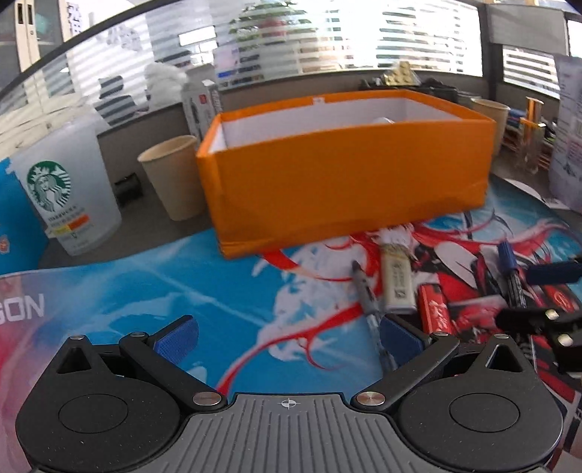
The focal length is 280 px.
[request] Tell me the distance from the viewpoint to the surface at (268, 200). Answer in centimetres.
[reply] Maybe 22.3 cm.
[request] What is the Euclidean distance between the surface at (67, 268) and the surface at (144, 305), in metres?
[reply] Around 0.142 m.
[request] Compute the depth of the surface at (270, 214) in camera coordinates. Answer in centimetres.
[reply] 23.1 cm or so.
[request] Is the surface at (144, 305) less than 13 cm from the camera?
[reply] No.
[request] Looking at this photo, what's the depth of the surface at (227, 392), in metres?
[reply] Around 0.151 m.
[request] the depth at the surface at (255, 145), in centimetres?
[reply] Approximately 19.6 cm.
